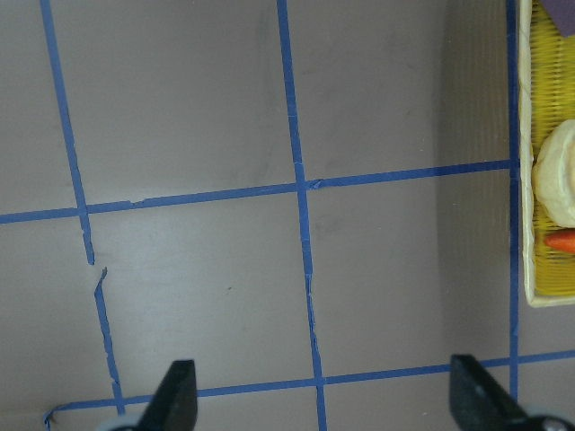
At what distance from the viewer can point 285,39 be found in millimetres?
437

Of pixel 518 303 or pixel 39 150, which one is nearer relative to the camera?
pixel 39 150

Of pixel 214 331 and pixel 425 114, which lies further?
pixel 214 331

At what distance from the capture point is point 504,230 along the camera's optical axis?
0.476 metres

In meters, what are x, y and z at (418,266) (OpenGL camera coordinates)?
(0.148, -0.058, -0.482)

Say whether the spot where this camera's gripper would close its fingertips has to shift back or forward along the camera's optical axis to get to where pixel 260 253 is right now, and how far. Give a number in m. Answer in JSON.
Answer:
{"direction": "forward", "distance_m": 0.317}

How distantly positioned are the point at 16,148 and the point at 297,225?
1.047ft

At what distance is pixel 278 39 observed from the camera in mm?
437

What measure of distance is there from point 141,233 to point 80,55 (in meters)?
0.198

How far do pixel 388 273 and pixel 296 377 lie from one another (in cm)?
16.9

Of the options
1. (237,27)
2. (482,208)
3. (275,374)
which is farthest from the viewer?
(275,374)

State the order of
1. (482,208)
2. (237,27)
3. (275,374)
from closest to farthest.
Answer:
(237,27), (482,208), (275,374)

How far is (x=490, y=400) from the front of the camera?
0.116m

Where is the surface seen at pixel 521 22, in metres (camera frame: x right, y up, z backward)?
(0.210, 0.174, -0.376)

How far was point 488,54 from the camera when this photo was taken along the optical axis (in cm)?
44.2

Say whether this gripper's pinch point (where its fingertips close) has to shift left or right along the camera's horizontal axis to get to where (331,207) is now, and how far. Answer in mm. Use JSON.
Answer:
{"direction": "right", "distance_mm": 36}

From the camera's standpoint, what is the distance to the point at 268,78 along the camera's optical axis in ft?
1.455

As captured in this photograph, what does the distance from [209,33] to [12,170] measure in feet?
0.865

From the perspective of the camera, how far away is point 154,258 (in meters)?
0.479

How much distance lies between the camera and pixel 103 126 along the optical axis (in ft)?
1.478

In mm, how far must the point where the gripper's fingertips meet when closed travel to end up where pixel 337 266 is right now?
324

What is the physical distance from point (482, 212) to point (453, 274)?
3.06 inches

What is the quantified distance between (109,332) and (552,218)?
1.688 ft

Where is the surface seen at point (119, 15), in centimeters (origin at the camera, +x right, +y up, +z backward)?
(-17.6, 20.7, -43.1)

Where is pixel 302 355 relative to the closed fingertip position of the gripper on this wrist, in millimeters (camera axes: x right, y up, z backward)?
(4, -110, -340)

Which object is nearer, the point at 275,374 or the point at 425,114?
the point at 425,114

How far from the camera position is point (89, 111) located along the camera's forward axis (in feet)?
1.468
